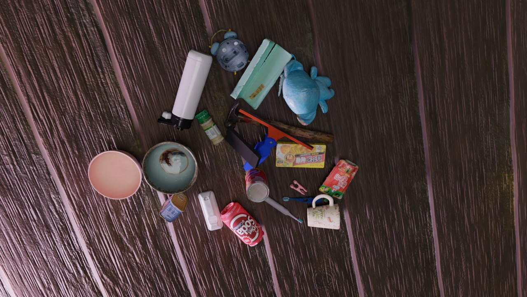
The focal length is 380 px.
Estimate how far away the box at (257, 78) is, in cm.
106.0
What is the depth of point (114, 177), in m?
1.08
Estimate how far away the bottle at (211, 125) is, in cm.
112.0
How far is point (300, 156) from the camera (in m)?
1.16
